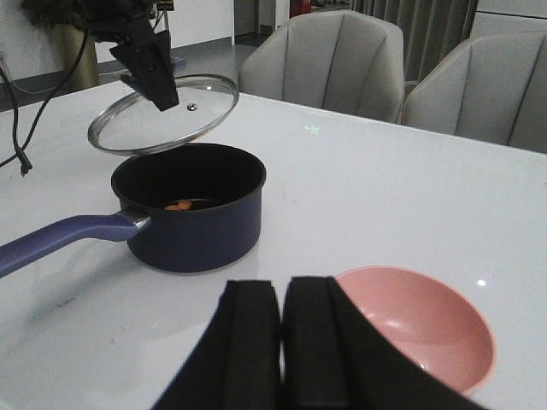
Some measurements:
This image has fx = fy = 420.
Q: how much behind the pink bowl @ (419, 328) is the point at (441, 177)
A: 305 mm
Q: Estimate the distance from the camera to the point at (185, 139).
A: 418 mm
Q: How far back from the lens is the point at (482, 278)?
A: 465 mm
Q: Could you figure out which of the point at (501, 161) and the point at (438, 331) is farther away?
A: The point at (501, 161)
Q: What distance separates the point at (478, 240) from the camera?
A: 528 mm
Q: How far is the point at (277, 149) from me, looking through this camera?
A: 756 mm
